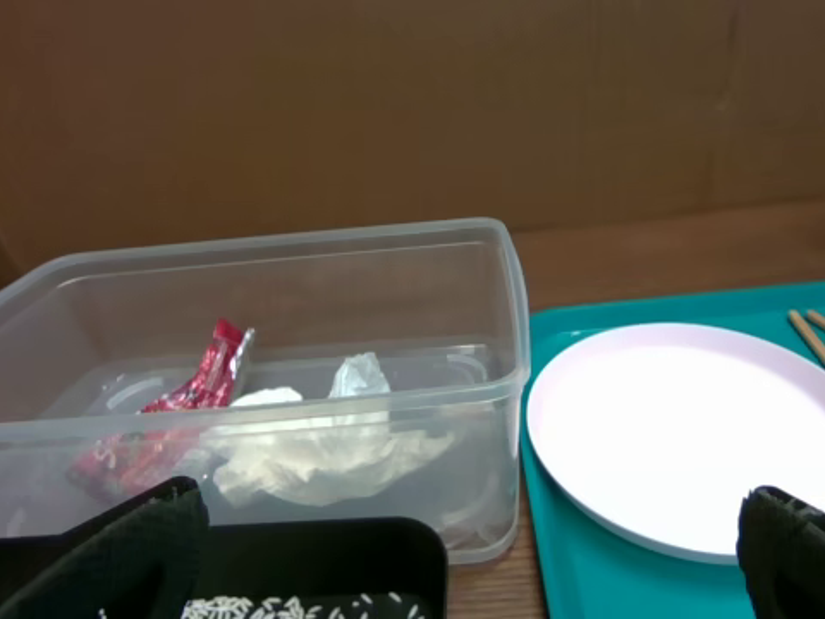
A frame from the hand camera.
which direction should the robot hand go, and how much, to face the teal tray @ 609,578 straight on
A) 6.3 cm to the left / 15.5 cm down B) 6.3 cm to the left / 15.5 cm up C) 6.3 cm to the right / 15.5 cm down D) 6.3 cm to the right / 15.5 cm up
C
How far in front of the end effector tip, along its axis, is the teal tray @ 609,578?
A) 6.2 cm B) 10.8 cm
B
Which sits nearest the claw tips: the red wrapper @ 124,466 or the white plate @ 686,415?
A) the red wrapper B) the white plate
A
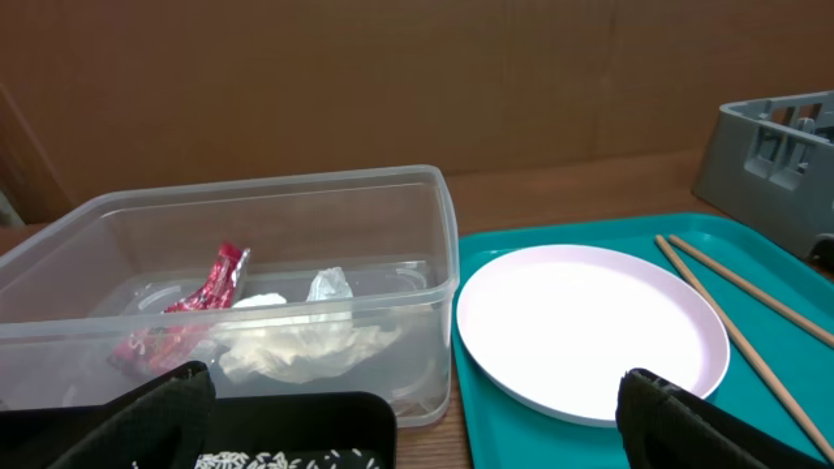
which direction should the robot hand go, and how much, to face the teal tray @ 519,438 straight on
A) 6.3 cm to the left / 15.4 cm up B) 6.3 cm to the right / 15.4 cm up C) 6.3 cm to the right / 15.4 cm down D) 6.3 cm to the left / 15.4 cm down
C
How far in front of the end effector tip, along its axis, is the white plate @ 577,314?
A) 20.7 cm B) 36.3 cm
A
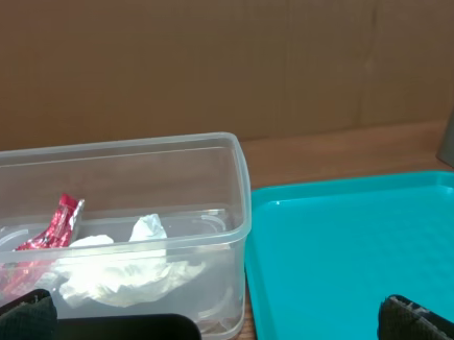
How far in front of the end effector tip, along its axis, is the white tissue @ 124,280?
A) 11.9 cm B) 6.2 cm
A
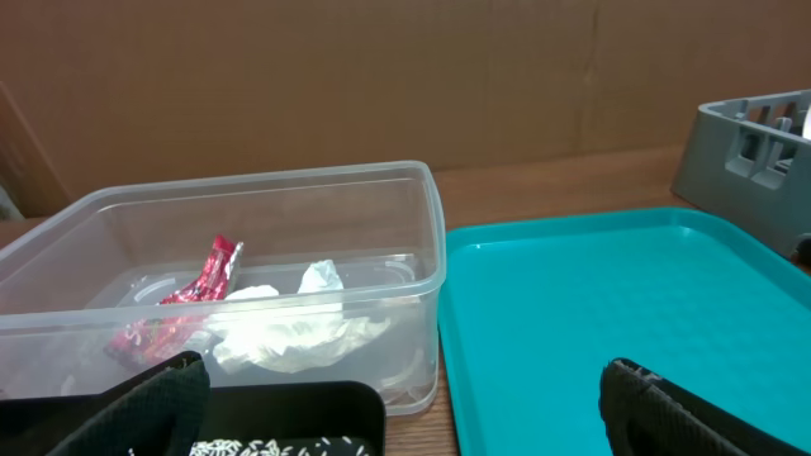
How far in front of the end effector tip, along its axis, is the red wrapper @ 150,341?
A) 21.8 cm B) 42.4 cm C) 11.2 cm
C
